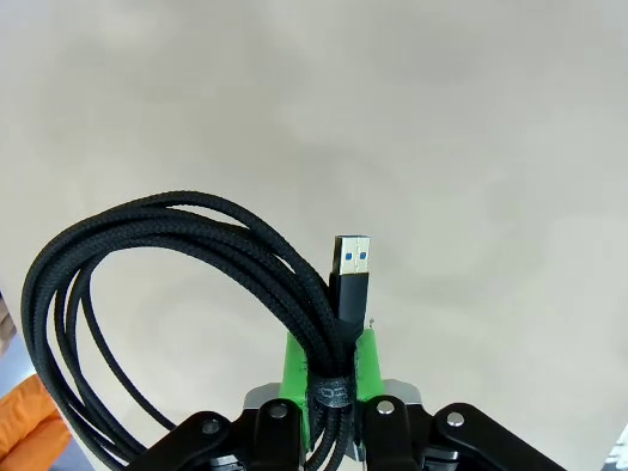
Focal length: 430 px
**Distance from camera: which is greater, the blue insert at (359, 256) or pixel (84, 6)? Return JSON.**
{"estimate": "pixel (84, 6)"}

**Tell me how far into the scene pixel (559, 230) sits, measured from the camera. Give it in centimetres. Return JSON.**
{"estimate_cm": 23.5}

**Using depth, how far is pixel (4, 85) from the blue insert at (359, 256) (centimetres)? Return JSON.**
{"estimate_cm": 30.5}

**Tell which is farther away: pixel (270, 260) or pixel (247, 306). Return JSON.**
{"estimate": "pixel (247, 306)"}

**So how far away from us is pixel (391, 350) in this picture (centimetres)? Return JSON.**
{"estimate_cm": 29.2}

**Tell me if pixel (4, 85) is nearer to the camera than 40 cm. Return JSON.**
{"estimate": true}

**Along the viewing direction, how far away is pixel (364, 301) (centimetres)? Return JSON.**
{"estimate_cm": 13.5}

